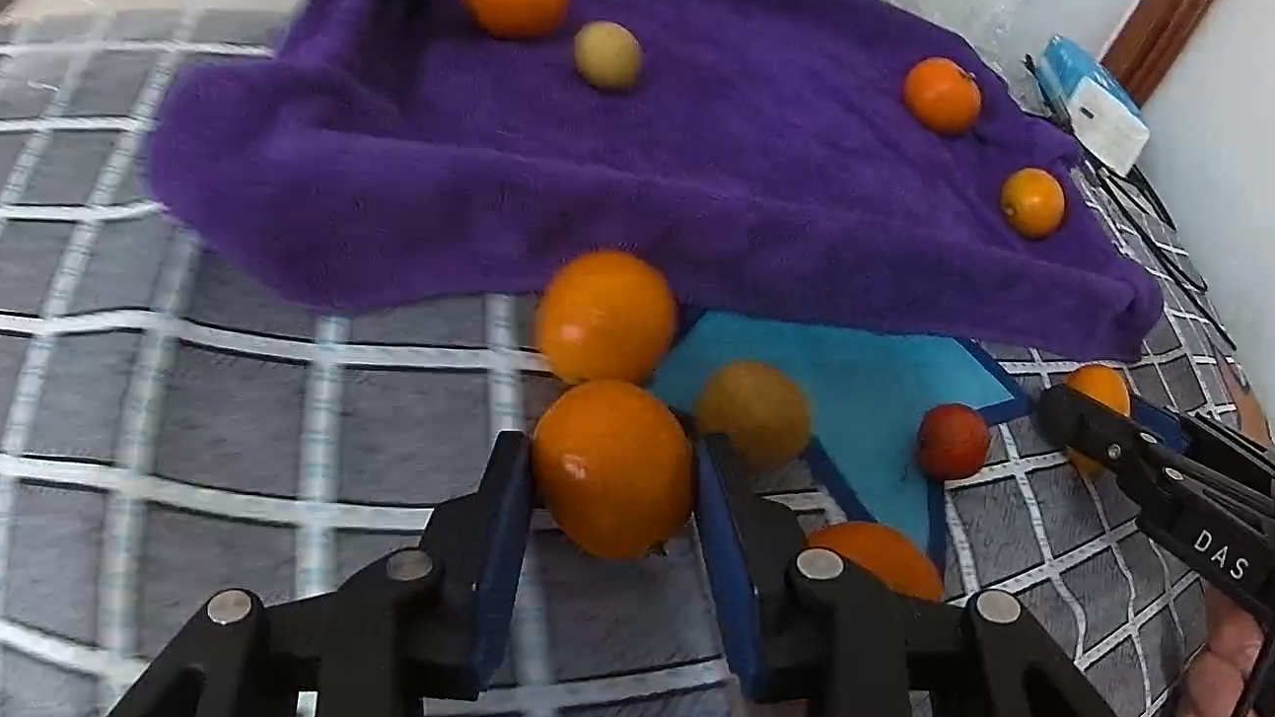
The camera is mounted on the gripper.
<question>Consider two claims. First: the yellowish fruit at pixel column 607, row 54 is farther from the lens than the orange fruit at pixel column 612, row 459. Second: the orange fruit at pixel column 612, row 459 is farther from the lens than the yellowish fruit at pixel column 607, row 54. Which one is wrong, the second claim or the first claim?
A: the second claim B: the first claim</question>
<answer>A: the second claim</answer>
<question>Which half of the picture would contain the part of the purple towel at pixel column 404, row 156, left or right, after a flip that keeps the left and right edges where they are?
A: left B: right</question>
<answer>A: left</answer>
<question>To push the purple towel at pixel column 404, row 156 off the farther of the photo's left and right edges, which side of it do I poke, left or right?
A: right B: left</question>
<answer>B: left</answer>
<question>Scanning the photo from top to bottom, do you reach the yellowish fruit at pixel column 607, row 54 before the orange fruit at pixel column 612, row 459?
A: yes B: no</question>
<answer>A: yes</answer>
